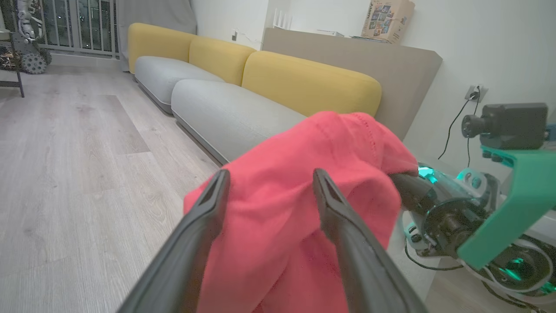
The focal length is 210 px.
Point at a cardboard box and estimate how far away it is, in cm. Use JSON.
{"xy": [388, 19], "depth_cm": 136.2}
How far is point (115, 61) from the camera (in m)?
2.797
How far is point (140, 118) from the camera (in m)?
1.588
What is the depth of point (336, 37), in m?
1.508
